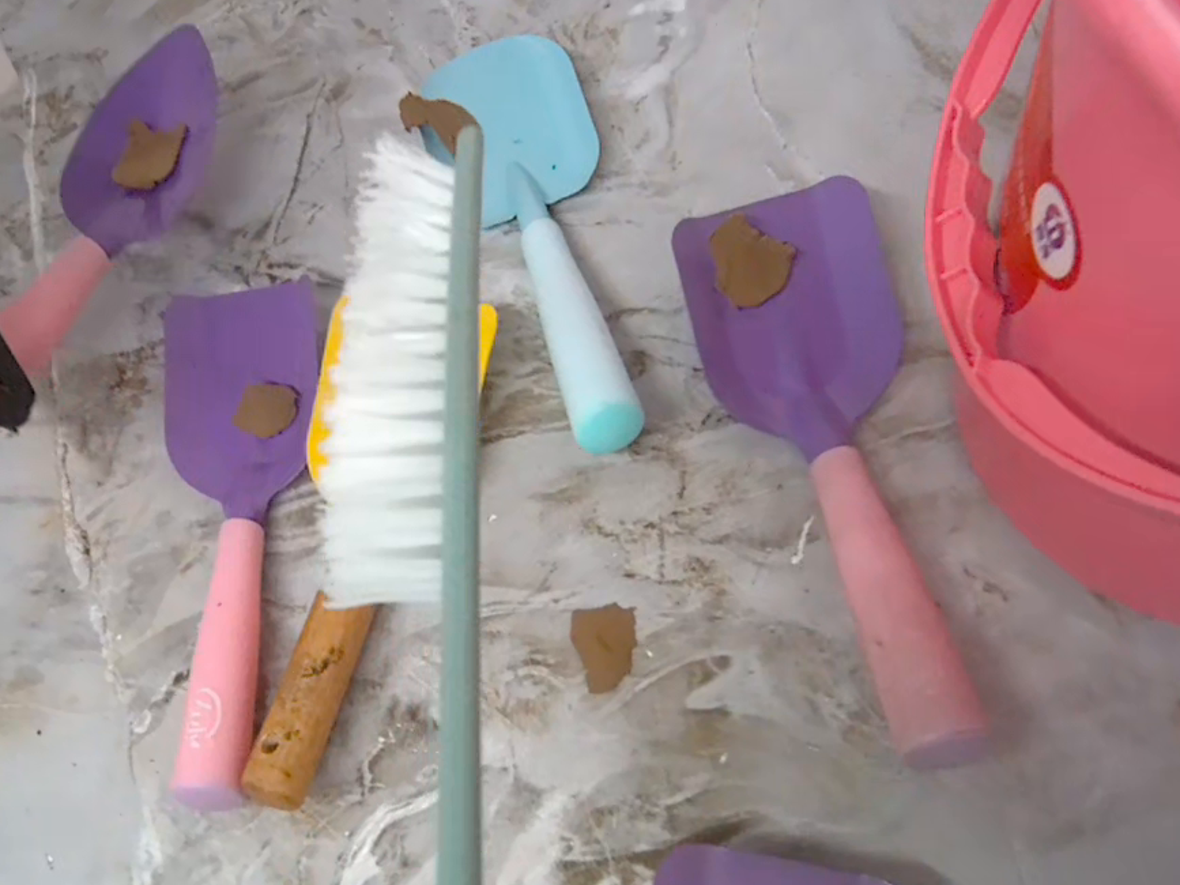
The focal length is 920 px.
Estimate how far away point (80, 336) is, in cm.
42.4
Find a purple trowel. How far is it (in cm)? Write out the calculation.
Position in the image: (172, 93)
Edges: (66, 164), (155, 235)
Size in pixels = √((155 - 66)² + (235 - 164)²) = 114 px
Real size ≈ 4.9 cm
Distance = focal length × real size / size in pixels = 920 × 4.9 / 114 = 39.5 cm
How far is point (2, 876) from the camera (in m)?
0.340
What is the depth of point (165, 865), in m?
0.328
